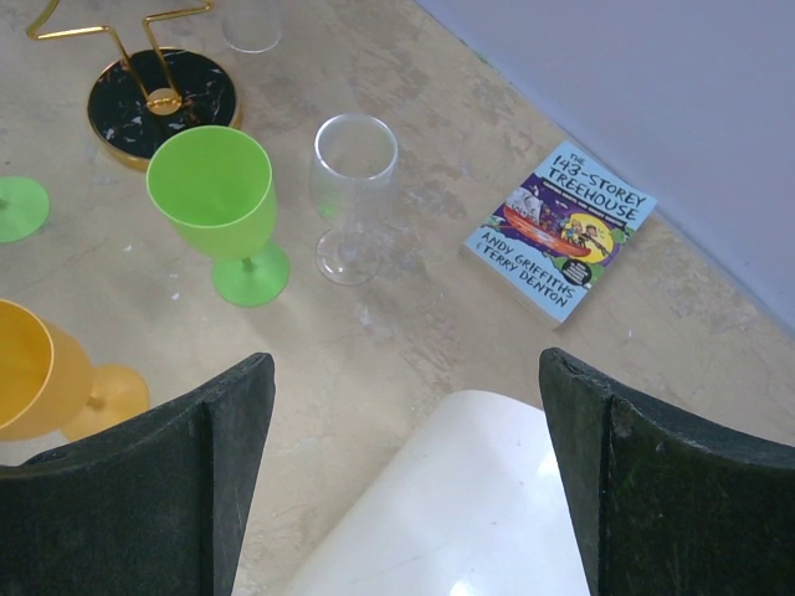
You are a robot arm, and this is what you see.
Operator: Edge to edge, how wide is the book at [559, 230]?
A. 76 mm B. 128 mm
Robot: B
